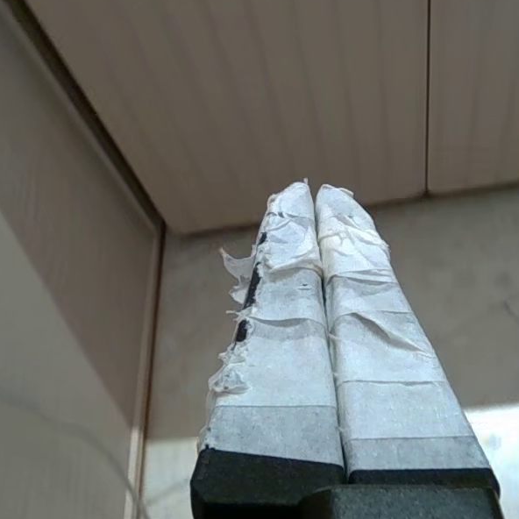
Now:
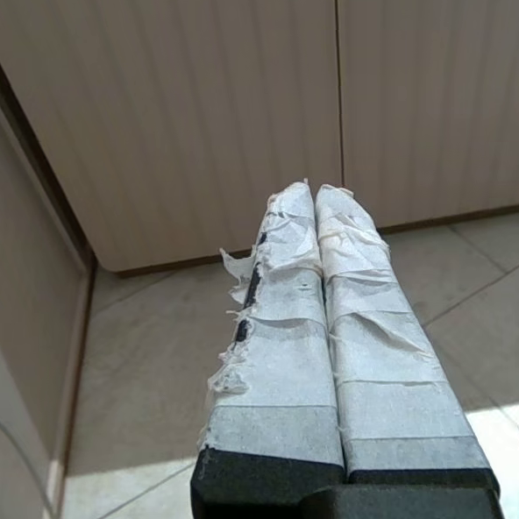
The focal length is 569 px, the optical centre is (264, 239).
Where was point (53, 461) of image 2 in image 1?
[133, 430]
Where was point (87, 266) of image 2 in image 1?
[156, 227]
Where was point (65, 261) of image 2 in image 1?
[134, 224]
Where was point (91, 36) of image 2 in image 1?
[149, 6]
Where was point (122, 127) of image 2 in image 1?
[186, 97]
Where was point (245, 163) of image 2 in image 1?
[320, 129]
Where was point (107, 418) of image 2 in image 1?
[182, 385]
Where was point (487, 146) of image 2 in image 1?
out of view
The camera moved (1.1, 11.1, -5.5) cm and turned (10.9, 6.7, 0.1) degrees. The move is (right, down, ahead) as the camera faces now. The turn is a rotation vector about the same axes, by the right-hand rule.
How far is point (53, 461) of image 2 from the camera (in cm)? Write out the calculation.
In image 1: (133, 430)
Lens distortion: small
Corrected for the turn = (133, 430) rotated by (-10.9, -6.7, -0.1) degrees = (45, 571)
Disparity in y = 571 − 461 = 110 px
Pixels from centre = 571 − 239 = 332 px
Depth = (focal length × move down − pixels from centre × move ahead) / disparity = (569 × 11.1 − 332 × (-5.5)) / 110 = (6315.9 − (-1826)) / 110 = 8141.9 / 110 = 74.0 cm
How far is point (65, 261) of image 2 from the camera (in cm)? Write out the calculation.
In image 1: (134, 224)
Lens distortion: small
Corrected for the turn = (134, 224) rotated by (-10.9, -6.7, -0.1) degrees = (59, 335)
Disparity in y = 335 − 261 = 74 px
Pixels from centre = 335 − 239 = 96 px
Depth = (focal length × move down − pixels from centre × move ahead) / disparity = (569 × 11.1 − 96 × (-5.5)) / 74 = (6315.9 − (-528)) / 74 = 6843.9 / 74 = 92.5 cm
